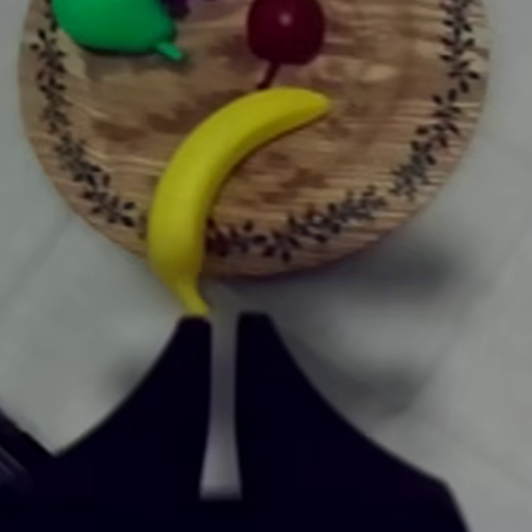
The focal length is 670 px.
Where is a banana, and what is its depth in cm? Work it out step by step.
Pixel: (274, 110)
Endpoints: (162, 281), (275, 89)
Apparent size = sqrt((275 - 162)^2 + (281 - 89)^2) = 223 px
Real size: about 12.5 cm
Depth = focal length * real size / apparent size = 670 * 12.5 / 223 = 37.6 cm
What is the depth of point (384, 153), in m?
0.386
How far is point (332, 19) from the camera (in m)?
0.411
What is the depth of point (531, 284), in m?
0.373
